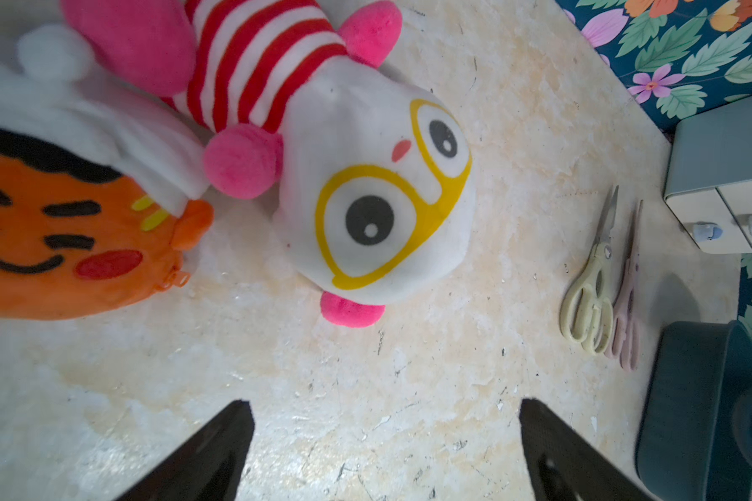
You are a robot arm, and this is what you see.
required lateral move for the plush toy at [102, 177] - left
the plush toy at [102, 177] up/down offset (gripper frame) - up 7cm
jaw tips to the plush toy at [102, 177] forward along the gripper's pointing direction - 4cm
